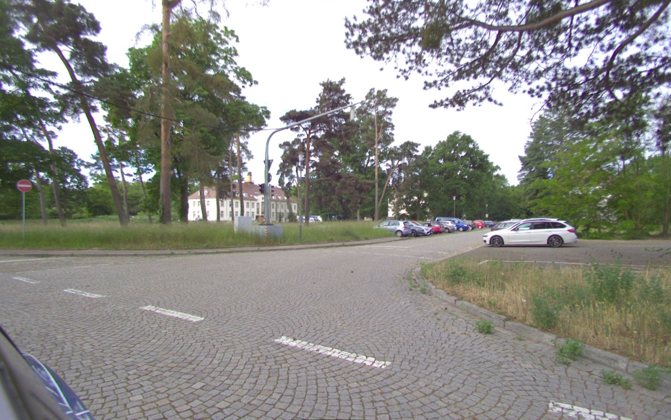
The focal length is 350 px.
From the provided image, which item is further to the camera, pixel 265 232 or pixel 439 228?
pixel 439 228

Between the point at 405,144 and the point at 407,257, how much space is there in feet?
224

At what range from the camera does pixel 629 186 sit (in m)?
21.7

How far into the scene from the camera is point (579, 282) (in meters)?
7.17

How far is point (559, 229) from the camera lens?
1831 centimetres

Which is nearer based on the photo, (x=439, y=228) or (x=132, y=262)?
(x=132, y=262)

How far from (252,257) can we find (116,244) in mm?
7578

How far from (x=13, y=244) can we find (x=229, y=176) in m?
54.2

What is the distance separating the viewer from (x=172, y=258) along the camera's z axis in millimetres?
15561

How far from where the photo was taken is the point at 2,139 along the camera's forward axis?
19.0 m

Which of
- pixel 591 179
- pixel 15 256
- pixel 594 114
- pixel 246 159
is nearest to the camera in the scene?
pixel 594 114

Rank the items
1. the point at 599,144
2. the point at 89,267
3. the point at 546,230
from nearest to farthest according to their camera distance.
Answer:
the point at 89,267 → the point at 546,230 → the point at 599,144

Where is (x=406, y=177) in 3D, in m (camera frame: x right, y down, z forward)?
(17.30, -6.87, 78.61)

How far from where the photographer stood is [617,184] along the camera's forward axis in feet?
86.7

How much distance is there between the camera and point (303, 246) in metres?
20.1

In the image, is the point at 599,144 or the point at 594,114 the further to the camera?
the point at 599,144

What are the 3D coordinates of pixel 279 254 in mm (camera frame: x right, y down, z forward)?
(-2382, 2064, 16279)

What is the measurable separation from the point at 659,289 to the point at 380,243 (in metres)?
19.4

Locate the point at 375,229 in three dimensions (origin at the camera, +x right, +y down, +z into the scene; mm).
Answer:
(3680, 1643, 28461)

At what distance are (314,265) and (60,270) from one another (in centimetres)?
786

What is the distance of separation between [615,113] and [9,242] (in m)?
26.8

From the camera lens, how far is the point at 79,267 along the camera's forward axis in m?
11.7

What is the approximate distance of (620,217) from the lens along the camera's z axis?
25.0m
